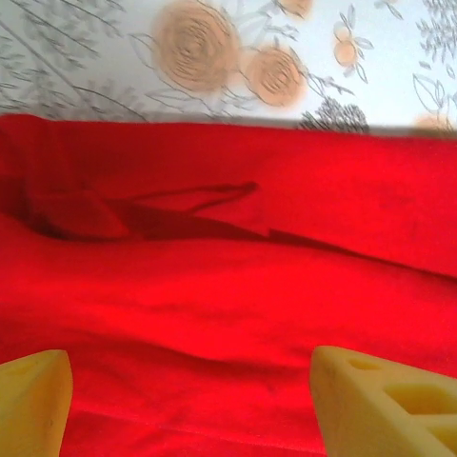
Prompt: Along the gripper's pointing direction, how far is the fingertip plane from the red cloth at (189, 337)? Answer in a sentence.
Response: Depth-wise, along the approach, the red cloth at (189, 337) lies in front of the fingers by 6.0cm.

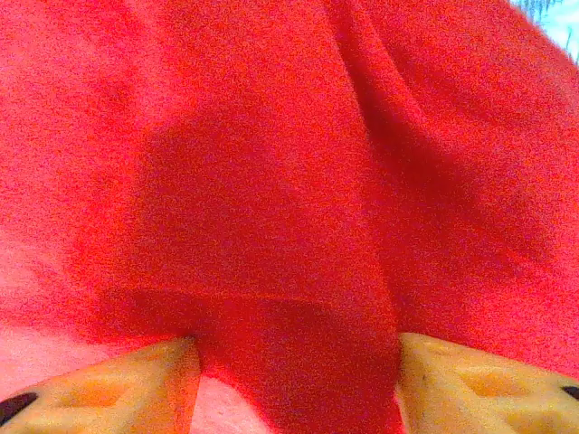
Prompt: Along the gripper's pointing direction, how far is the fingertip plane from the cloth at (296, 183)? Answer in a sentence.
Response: Depth-wise, along the approach, the cloth at (296, 183) lies in front of the fingers by 1.0cm.

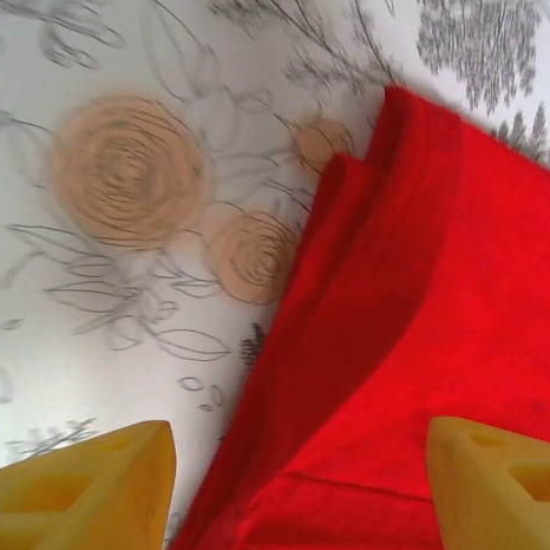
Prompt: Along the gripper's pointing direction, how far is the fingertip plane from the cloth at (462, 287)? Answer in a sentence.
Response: Depth-wise, along the approach, the cloth at (462, 287) lies in front of the fingers by 7.2cm.

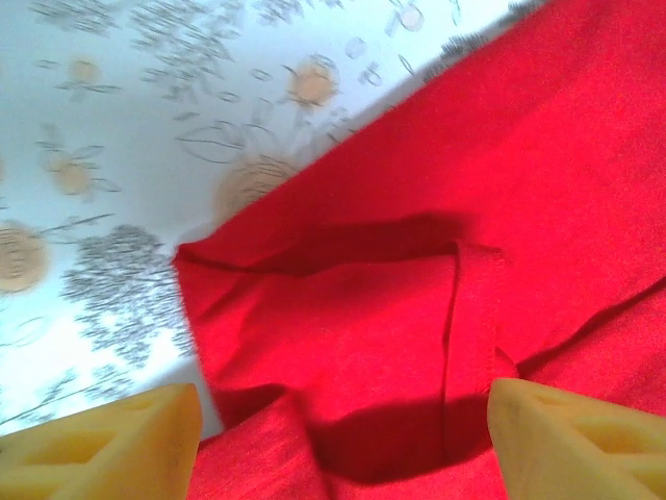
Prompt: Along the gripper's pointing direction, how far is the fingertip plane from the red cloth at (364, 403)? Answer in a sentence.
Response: Depth-wise, along the approach, the red cloth at (364, 403) lies in front of the fingers by 4.4cm.

